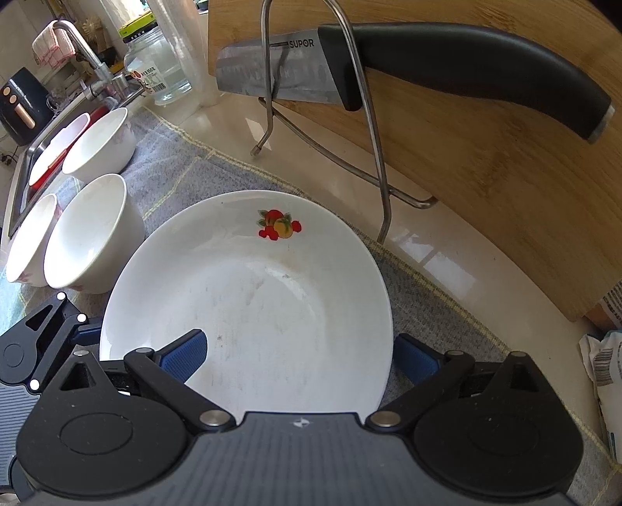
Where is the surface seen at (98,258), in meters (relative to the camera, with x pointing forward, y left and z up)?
(0.165, 0.140, 0.006)

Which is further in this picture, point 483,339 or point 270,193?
point 270,193

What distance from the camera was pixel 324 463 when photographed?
0.145 ft

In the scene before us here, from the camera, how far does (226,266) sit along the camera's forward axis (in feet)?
0.621

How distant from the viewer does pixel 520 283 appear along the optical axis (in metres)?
0.146

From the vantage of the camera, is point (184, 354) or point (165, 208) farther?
point (165, 208)

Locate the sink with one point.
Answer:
[23, 167]

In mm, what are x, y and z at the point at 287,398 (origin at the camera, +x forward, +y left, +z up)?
(145, 8, -71)

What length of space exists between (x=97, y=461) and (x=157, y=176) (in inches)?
11.02

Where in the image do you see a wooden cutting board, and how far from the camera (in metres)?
[486,163], 0.097 metres

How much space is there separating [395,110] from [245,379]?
0.162 metres

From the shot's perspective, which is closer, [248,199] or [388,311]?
[388,311]

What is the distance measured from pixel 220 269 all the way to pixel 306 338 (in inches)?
2.98

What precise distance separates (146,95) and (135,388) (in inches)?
20.90

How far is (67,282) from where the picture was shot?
0.527 ft

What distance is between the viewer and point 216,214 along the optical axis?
7.33 inches

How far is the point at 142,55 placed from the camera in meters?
0.276

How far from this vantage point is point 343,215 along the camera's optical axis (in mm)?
193

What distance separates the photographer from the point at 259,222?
7.26 inches
